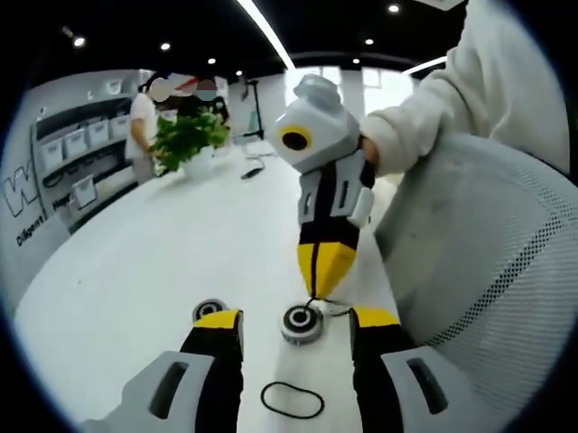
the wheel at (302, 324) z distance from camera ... 15.5 centimetres
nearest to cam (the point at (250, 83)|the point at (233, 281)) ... The point at (233, 281)
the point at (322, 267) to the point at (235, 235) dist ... 21.7 centimetres
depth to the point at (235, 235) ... 32.4 centimetres
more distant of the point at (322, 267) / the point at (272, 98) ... The point at (272, 98)
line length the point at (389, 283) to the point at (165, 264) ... 33.6 centimetres
